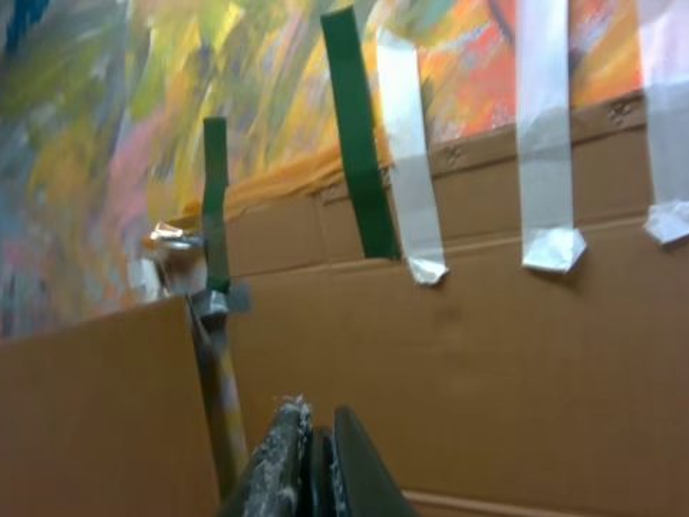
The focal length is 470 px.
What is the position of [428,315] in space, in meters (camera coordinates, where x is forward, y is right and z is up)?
(0.521, 0.093, -0.063)

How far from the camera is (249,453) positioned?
2.267ft

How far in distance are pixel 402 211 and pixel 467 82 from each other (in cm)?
14.8

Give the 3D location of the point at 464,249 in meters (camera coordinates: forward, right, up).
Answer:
(0.491, 0.125, 0.010)

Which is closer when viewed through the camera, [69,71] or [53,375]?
[53,375]

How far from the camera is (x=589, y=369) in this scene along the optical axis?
17.47 inches

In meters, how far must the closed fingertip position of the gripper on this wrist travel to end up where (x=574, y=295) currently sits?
0.411

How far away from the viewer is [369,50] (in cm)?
52.8

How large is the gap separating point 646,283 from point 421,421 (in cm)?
27.4

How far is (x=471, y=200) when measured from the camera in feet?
1.582

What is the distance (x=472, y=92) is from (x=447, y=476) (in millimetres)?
422

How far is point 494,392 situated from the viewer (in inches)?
19.44

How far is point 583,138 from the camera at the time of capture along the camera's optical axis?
0.426 meters

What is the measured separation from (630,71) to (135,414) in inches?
24.94

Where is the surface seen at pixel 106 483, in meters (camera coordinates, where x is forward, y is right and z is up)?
(0.527, -0.275, -0.260)

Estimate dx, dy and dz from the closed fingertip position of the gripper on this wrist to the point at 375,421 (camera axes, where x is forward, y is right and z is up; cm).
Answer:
(48.0, 4.1, -16.6)

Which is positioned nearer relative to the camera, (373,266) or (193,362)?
(373,266)

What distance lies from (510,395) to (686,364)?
0.154m

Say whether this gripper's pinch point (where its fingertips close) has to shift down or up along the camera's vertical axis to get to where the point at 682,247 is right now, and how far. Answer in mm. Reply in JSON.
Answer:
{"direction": "up", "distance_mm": 43}

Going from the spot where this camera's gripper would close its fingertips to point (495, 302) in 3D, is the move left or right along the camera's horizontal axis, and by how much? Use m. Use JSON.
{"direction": "right", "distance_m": 0.158}

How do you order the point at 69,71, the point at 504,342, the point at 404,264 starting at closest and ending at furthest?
the point at 504,342
the point at 404,264
the point at 69,71

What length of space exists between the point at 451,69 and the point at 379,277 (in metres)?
0.238

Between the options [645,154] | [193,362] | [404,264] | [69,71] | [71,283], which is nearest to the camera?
[645,154]

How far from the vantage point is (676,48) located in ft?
1.270

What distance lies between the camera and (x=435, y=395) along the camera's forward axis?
20.84 inches

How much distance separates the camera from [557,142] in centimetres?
43.7

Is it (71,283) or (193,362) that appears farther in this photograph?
(71,283)
